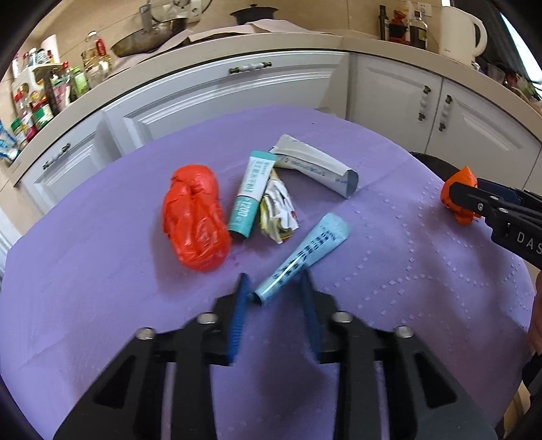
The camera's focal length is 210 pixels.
is the crumpled wrapper over 5.6 centimeters wide Answer: no
Camera-to-big red bag range (cm)? No need to be exact. Just the number. Answer: 12
